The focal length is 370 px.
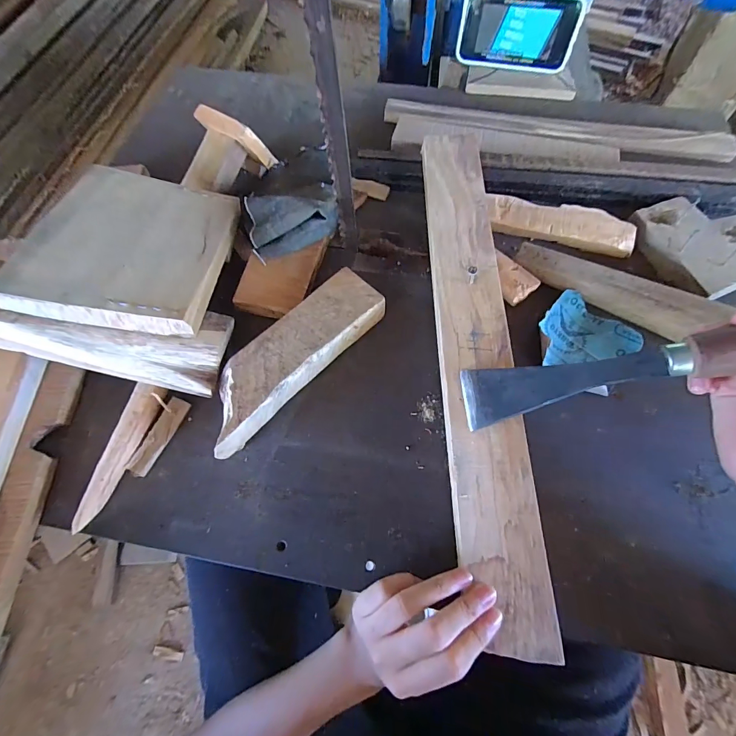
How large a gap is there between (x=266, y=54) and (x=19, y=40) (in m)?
1.254

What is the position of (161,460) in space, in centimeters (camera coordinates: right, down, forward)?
(-17.6, 7.9, 31.2)

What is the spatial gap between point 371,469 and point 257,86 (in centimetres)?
58.4

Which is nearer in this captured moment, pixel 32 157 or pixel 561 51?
pixel 561 51

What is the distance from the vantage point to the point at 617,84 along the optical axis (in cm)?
174.5

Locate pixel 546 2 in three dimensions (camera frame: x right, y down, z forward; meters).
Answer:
(0.233, -0.477, 0.477)

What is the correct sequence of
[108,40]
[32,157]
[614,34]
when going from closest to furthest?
[32,157]
[108,40]
[614,34]

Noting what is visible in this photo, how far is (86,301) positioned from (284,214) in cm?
17.8

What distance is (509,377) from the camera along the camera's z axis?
0.281 meters

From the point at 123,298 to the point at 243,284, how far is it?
107 millimetres

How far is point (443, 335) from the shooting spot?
1.056ft

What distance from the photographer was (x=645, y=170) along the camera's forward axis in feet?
1.382

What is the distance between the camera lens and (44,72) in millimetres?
1110

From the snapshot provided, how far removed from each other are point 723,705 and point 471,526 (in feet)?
3.650

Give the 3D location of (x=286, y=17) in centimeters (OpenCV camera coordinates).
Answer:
(-42.2, -181.7, 189.6)

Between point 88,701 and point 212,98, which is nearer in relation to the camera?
point 212,98

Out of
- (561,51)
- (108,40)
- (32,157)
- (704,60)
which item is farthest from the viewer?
(108,40)

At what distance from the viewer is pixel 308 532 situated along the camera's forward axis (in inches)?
11.42

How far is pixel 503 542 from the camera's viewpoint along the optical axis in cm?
26.0

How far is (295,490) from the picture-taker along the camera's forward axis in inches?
11.95

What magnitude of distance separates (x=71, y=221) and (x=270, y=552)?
322 mm

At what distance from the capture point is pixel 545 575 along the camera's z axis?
0.822 feet

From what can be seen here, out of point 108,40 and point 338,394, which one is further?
point 108,40
